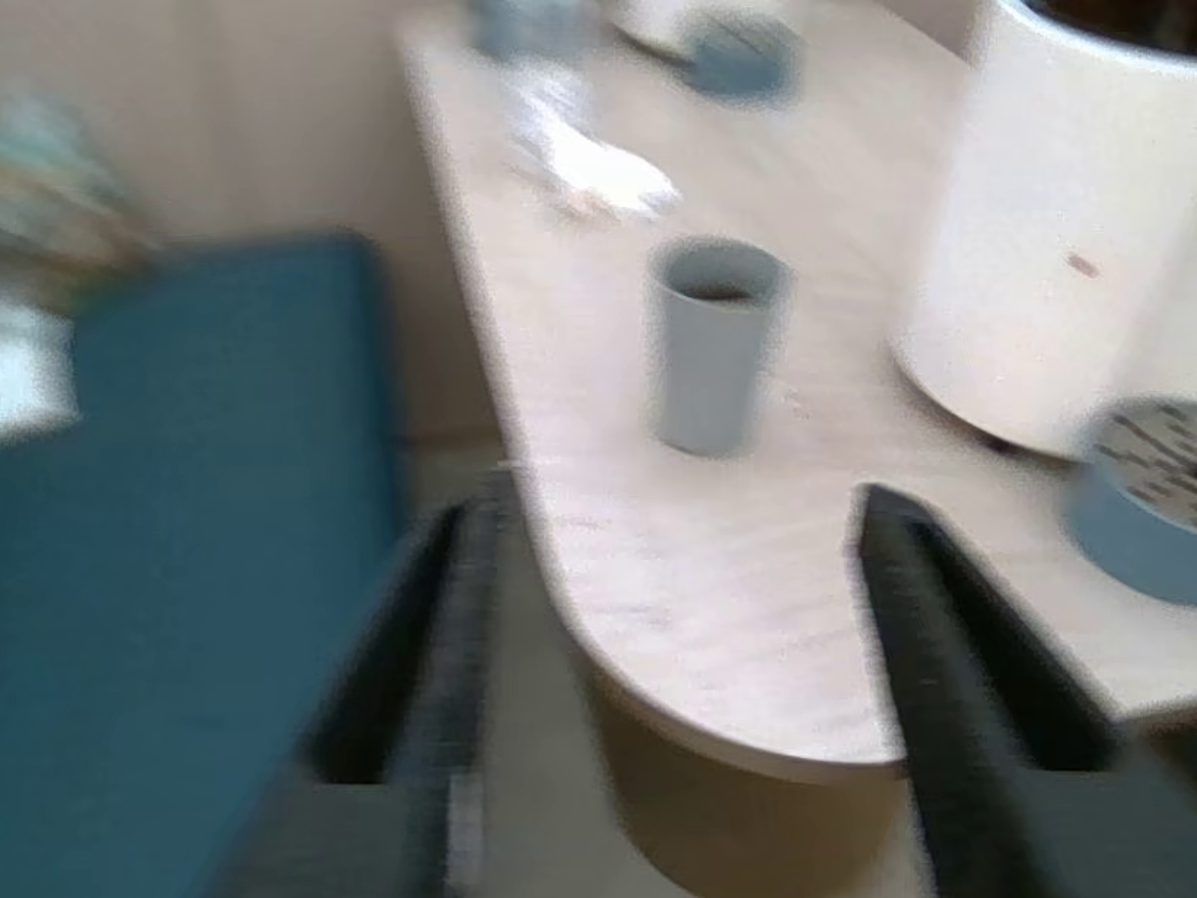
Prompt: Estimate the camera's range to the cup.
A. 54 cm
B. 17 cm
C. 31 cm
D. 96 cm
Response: A

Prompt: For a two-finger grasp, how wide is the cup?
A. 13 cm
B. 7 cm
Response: B

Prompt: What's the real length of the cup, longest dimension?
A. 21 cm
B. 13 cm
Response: B

